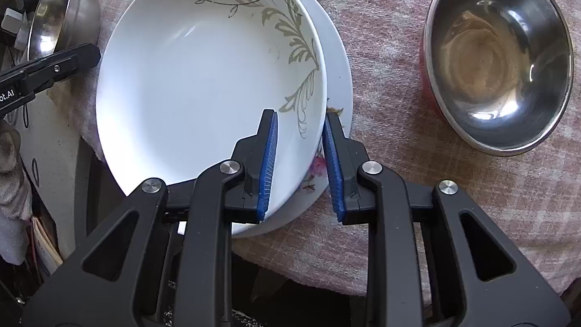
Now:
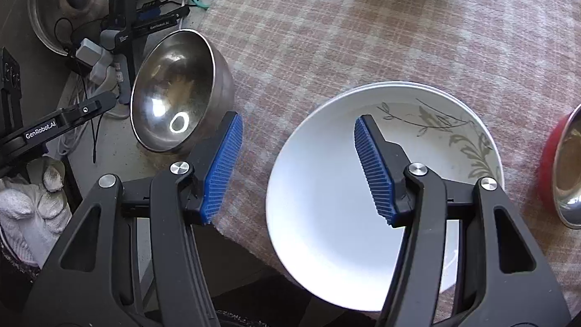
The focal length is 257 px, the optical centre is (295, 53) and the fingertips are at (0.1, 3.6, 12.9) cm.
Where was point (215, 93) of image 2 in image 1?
[69, 16]
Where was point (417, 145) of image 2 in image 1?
[232, 28]
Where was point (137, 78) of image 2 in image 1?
[32, 22]
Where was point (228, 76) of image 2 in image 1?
[90, 1]
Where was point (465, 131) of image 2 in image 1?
[273, 1]
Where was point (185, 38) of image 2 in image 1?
out of view
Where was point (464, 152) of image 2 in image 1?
[279, 28]
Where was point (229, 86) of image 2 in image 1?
[88, 9]
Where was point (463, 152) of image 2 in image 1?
[278, 28]
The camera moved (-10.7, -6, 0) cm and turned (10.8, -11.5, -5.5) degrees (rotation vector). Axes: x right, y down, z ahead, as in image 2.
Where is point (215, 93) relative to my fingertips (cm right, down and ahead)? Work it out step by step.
Same point in image 1: (69, 16)
Lens distortion: too large to triangulate
Depth by eye: about 22.9 cm
Right of the camera: about -7.4 cm
Down from the camera: about 3.8 cm
From the fingertips = (right, down, depth) - fingertips = (-7.4, 3.8, 22.9) - (0.1, 3.6, 12.9) = (-7.5, 0.2, 10.0) cm
Would closing now pinch that exact spot? no
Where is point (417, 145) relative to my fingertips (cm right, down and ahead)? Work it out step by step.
Same point in image 1: (232, 28)
Lens distortion: too large to triangulate
Depth by eye: about 18.1 cm
Right of the camera: about 9.8 cm
Down from the camera: about 7.4 cm
From the fingertips = (right, down, depth) - fingertips = (9.8, 7.4, 18.1) - (0.1, 3.6, 12.9) = (9.7, 3.8, 5.2) cm
Would closing now pinch that exact spot? no
